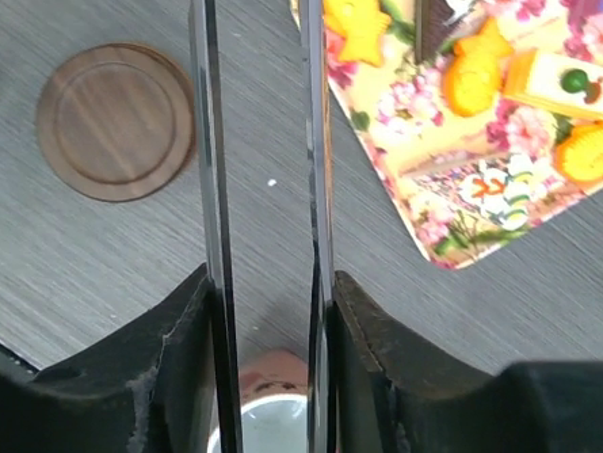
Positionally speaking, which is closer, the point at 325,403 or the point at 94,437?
the point at 94,437

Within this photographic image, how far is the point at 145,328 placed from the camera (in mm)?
95

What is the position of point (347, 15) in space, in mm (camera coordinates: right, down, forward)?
(28, -128, 319)

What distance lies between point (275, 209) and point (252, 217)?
16mm

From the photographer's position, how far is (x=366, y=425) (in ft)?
0.253

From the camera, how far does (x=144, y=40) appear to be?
0.325 m

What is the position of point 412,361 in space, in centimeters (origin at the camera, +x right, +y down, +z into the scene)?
(1.7, 2.1, 8.2)

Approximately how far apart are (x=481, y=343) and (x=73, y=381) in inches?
13.69

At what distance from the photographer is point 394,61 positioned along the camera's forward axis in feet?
1.115

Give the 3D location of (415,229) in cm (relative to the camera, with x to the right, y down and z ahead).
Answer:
(7.3, 0.2, 34.5)

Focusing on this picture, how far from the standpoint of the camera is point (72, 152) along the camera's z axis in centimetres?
29.8

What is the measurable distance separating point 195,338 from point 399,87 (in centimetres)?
27.8

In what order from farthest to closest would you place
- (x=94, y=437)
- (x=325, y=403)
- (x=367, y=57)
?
(x=367, y=57) → (x=325, y=403) → (x=94, y=437)

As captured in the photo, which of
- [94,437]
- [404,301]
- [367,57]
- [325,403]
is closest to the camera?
[94,437]

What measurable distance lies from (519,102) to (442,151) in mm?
60

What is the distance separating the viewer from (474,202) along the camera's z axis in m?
0.323

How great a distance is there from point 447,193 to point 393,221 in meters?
0.045

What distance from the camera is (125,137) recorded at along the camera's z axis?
0.301 meters

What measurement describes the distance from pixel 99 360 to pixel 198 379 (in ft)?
0.100

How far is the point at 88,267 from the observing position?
1.105 ft

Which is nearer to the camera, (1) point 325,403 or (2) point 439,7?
(1) point 325,403

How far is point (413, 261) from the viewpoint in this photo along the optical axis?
1.182 feet

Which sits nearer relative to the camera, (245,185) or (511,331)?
(245,185)
